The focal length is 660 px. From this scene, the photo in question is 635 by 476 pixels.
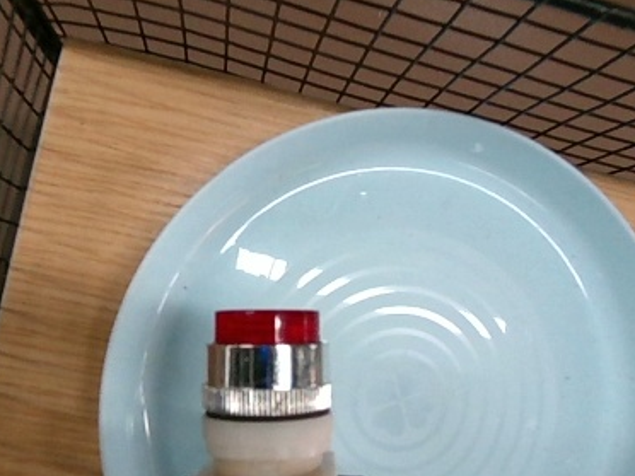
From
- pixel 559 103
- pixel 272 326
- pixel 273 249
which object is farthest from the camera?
pixel 273 249

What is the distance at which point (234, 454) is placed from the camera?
128 mm

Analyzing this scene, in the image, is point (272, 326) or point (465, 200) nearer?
point (272, 326)

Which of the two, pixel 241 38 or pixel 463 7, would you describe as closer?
pixel 463 7

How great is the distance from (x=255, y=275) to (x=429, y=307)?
0.060 m

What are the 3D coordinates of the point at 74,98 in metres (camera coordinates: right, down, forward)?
(-0.077, -0.044, 0.211)

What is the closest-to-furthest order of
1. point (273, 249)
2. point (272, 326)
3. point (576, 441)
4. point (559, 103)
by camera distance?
point (272, 326) → point (559, 103) → point (273, 249) → point (576, 441)

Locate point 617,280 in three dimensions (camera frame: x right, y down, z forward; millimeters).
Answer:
(104, 15, 229)

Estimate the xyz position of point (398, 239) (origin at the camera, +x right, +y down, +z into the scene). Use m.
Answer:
(0.027, 0.001, 0.221)

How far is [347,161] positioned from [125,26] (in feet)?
0.260

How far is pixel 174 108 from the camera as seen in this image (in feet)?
0.711

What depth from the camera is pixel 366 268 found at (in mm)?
219

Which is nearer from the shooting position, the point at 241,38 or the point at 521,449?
the point at 241,38

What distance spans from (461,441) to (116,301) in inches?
4.91

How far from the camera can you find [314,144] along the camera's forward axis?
0.676 feet

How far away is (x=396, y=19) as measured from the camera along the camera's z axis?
0.212 m

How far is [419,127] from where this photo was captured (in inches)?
8.28

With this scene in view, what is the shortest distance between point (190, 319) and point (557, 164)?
128 millimetres

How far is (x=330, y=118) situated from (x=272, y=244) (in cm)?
4.4

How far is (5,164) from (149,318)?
0.064 m

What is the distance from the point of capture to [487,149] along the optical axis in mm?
216

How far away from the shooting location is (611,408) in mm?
232

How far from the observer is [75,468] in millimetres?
203
